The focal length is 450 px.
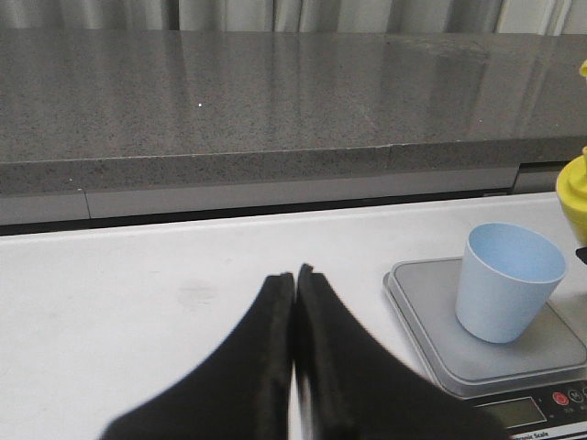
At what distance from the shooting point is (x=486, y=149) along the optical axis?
2.000ft

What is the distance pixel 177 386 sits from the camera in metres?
0.068

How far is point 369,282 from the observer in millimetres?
497

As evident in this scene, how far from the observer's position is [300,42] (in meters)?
1.005

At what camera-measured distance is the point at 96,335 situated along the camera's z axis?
1.371ft

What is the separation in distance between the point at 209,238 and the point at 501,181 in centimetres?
43.3

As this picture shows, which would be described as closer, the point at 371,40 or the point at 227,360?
the point at 227,360

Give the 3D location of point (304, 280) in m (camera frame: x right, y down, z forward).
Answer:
(0.003, 0.021, 0.117)

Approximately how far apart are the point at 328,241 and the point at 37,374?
1.069 feet

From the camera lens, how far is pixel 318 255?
53.2 cm

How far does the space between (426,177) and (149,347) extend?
41.9 centimetres

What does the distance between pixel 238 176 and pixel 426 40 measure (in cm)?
74.4

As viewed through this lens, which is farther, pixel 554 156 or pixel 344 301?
pixel 554 156

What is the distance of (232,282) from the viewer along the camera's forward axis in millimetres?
486

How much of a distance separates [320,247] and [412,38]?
752 millimetres

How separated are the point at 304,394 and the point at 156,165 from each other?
462mm

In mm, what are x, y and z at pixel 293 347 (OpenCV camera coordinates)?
(0, 34, 104)

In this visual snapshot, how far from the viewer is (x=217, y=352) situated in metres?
0.081

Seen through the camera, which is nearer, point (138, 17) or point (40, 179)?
point (40, 179)

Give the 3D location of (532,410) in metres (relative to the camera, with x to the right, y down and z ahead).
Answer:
(0.188, 0.166, 0.358)

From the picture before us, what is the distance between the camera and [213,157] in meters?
0.529

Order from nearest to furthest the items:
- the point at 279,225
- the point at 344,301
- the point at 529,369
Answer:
the point at 529,369 → the point at 344,301 → the point at 279,225

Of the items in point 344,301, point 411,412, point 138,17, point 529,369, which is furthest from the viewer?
point 138,17
